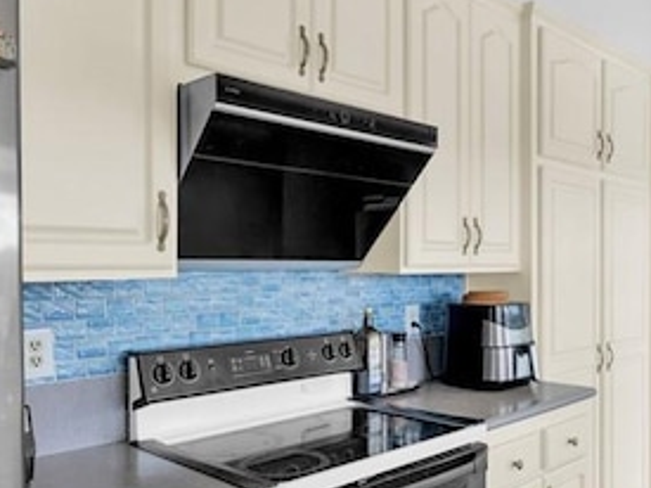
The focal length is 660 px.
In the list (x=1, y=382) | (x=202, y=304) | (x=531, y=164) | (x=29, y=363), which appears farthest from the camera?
(x=531, y=164)

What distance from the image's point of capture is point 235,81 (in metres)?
1.56

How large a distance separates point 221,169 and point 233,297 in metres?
0.44

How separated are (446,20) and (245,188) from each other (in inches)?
37.5

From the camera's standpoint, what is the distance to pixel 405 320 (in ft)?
8.29

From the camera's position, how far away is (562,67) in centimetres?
266

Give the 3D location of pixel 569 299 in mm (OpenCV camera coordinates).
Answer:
(1049, 239, 2666)

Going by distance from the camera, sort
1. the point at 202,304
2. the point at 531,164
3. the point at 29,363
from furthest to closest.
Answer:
the point at 531,164 → the point at 202,304 → the point at 29,363

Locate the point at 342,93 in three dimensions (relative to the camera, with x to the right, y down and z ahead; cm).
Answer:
(6, -43, 193)

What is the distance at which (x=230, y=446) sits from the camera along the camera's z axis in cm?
177

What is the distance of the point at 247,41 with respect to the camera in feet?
5.74

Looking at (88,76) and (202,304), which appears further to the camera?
(202,304)

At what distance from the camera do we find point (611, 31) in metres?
2.73

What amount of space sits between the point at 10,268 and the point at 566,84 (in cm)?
231

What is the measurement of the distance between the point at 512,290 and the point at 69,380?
5.23 feet

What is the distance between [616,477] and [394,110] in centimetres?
209

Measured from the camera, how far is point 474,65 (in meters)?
2.34

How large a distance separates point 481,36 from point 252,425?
156 cm

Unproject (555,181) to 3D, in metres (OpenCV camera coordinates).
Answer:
(0.96, -0.26, 2.61)

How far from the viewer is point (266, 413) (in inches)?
80.4

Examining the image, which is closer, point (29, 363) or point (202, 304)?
point (29, 363)

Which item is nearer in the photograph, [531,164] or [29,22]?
[29,22]

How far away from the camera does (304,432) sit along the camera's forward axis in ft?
6.20
